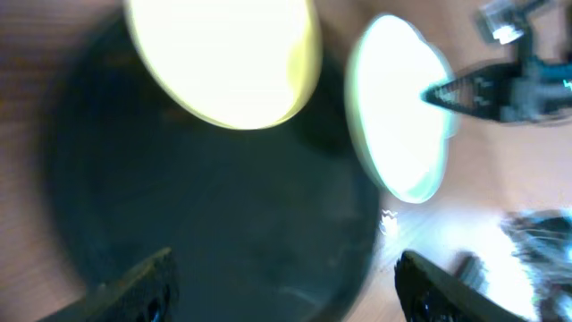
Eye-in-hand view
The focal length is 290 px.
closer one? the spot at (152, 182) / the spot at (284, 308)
spot at (152, 182)
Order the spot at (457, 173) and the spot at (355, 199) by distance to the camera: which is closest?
spot at (355, 199)
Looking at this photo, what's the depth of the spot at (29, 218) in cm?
18.5
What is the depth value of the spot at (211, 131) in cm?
27.2
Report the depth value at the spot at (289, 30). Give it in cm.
32.5
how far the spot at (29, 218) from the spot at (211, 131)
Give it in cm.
14.4
